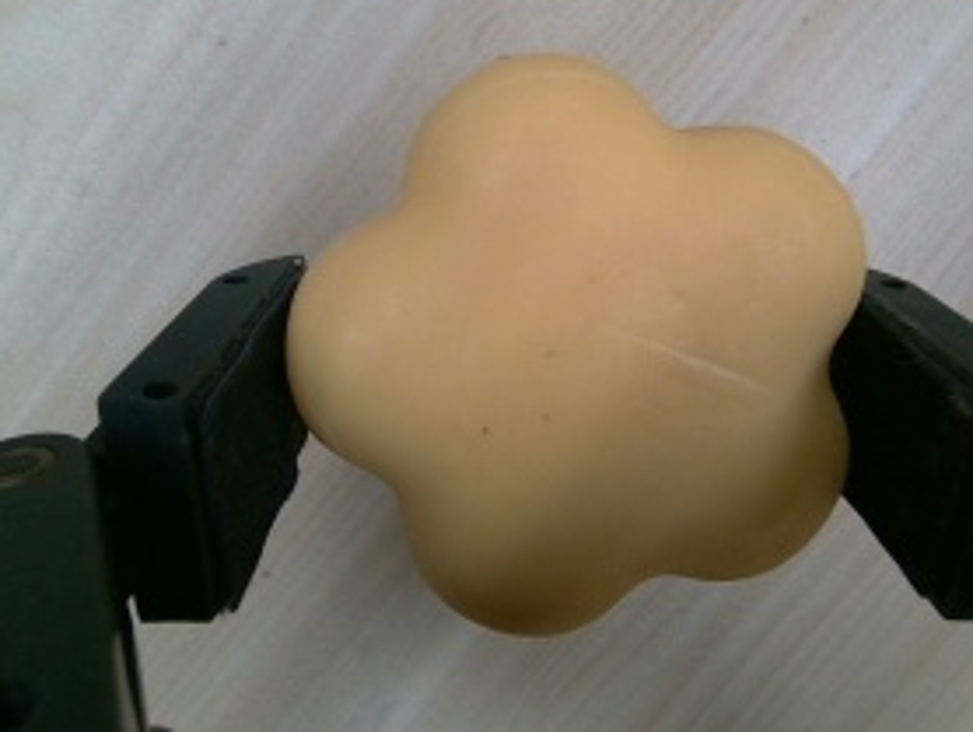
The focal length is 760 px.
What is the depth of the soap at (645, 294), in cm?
8.3
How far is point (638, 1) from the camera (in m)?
0.144
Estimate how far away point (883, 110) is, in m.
0.149
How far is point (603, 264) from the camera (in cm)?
7.7
